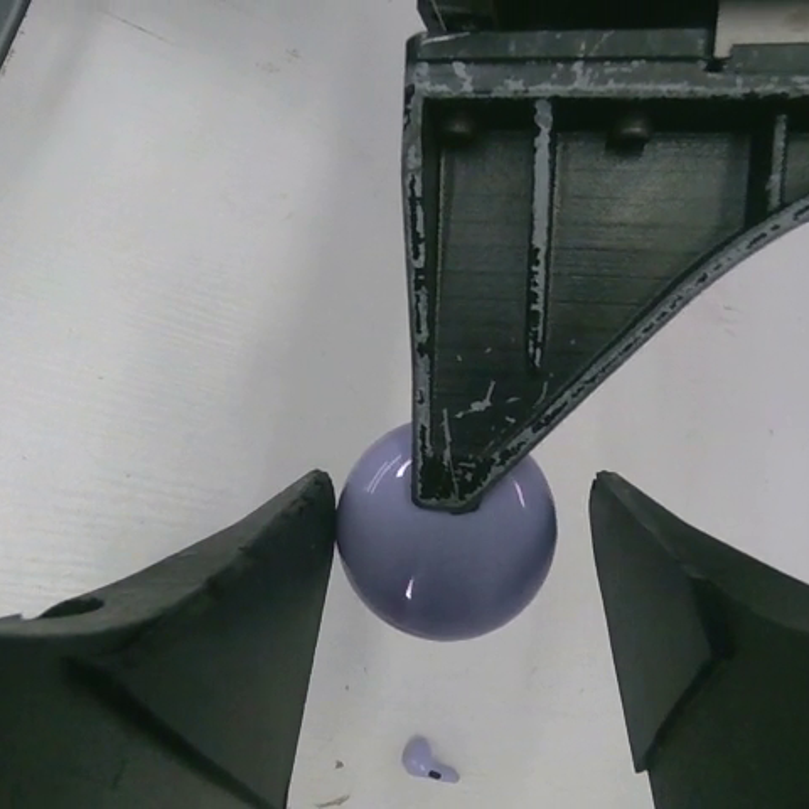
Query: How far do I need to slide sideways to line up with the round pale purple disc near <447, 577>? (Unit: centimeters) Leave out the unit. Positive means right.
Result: -0.3
